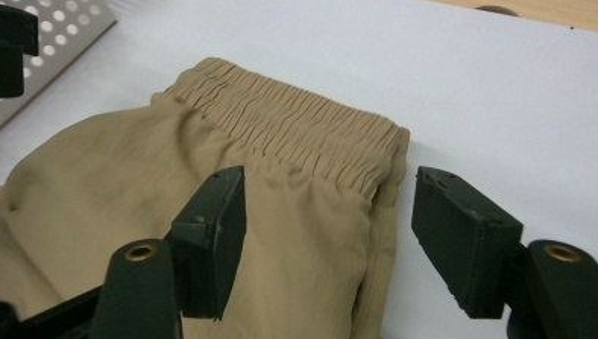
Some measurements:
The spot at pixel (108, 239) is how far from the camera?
20.4 cm.
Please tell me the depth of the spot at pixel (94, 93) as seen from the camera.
31.0 cm.
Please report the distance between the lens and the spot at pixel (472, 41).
24.8 cm.
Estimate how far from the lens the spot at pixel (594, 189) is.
18.5 cm.
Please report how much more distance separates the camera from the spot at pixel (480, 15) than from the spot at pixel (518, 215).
7.0 cm.
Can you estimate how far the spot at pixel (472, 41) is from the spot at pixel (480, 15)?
2.8 cm.
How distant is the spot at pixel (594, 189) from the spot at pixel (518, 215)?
4.5 cm.
